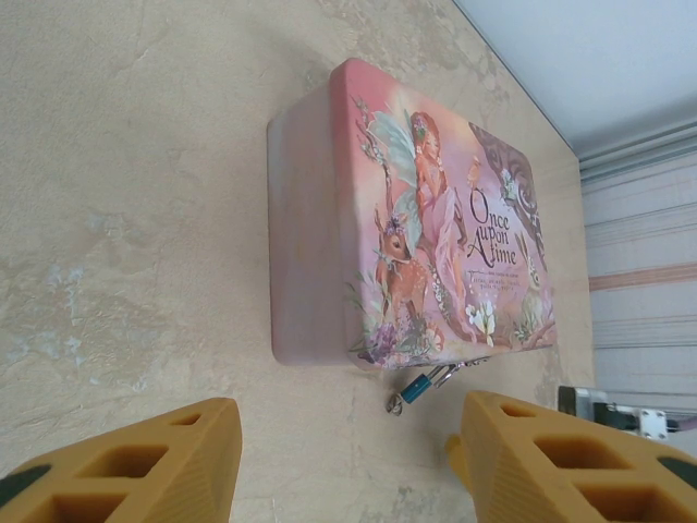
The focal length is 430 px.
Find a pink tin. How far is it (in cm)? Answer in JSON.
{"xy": [407, 247], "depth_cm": 24.6}
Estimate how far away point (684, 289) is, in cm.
67.5
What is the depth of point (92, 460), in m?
0.067
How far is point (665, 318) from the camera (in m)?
0.680
